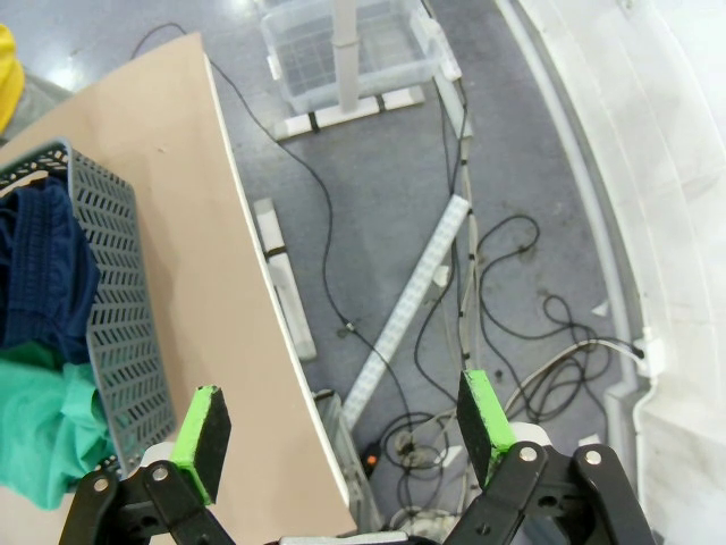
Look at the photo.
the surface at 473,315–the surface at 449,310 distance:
3.1 in
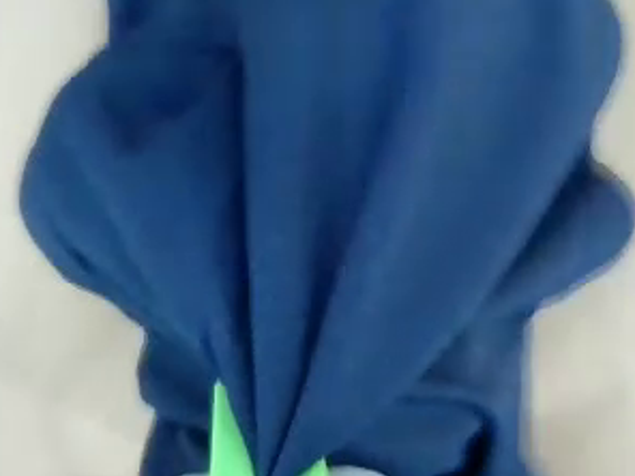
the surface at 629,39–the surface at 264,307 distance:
9.1 in
